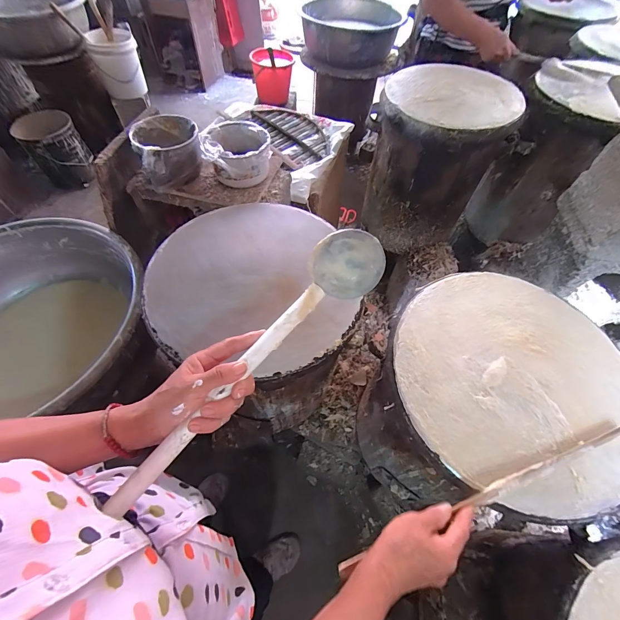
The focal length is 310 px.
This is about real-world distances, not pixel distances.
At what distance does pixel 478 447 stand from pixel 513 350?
0.548 ft

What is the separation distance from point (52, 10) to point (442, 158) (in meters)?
1.908

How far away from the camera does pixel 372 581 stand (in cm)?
29.7

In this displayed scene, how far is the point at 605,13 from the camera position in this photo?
4.118 feet

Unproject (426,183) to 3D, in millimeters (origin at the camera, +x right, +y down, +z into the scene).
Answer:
(348, -378, 931)

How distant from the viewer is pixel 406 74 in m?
0.918

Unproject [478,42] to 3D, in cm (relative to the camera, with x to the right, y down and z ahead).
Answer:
(62.4, -98.8, 114.8)

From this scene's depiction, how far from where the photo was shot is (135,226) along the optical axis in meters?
0.898

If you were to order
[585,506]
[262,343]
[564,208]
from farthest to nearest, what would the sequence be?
[564,208], [585,506], [262,343]

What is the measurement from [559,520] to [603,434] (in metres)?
0.132

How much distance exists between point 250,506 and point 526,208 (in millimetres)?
1429

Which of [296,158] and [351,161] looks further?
[351,161]

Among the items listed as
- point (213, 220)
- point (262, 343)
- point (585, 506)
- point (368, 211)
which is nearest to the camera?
point (262, 343)

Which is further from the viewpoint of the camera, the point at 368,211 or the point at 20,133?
the point at 20,133

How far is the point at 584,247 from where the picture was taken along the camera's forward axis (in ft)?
2.230

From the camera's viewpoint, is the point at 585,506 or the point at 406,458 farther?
the point at 406,458

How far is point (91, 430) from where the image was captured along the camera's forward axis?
298 millimetres

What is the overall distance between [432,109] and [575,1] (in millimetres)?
1135

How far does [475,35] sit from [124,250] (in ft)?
4.609

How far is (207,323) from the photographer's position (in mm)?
506

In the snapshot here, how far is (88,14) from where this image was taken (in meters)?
1.762

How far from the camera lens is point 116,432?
301 millimetres

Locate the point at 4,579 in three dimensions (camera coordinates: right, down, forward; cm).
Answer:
(-16.7, 14.8, 17.0)
